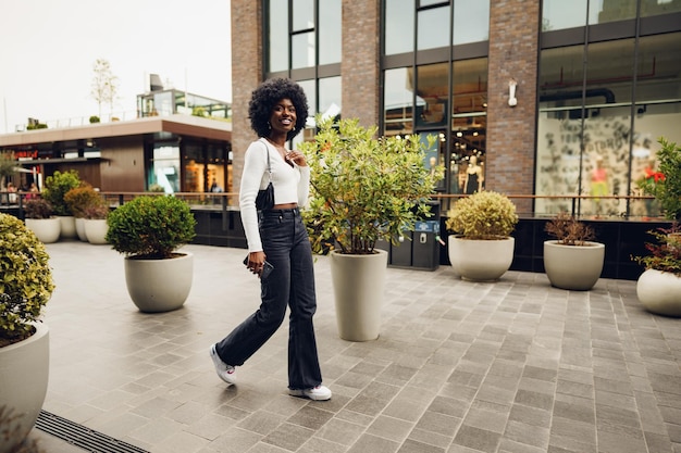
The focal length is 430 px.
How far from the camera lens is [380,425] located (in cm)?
275

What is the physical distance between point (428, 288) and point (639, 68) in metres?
8.26

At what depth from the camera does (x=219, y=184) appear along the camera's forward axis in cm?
3053

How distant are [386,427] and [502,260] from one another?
5.04 metres

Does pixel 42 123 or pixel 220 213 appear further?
pixel 42 123

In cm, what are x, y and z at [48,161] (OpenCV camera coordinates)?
(-2176, -486, 3234)

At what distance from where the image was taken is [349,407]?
117 inches

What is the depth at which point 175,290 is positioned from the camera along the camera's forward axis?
17.6 feet

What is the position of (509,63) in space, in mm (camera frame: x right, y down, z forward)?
(4376, -4222, 11234)

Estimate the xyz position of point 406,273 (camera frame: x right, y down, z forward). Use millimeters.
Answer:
(1226, 871, 8086)

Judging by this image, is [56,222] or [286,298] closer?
[286,298]

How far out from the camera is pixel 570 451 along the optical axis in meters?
2.48

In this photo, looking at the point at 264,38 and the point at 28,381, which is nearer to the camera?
the point at 28,381

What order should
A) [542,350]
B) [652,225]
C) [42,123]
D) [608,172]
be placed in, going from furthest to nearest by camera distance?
[42,123] → [608,172] → [652,225] → [542,350]

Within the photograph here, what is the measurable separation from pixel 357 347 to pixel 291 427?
156 centimetres

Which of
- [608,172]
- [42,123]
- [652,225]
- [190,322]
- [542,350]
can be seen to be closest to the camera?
[542,350]

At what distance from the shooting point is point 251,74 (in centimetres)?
1521

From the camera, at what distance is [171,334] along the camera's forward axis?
457 centimetres

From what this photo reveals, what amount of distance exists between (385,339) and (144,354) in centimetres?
230

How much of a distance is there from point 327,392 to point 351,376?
47 cm

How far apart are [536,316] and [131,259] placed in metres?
4.99

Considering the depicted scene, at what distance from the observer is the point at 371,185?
400 centimetres

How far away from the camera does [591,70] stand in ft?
35.2
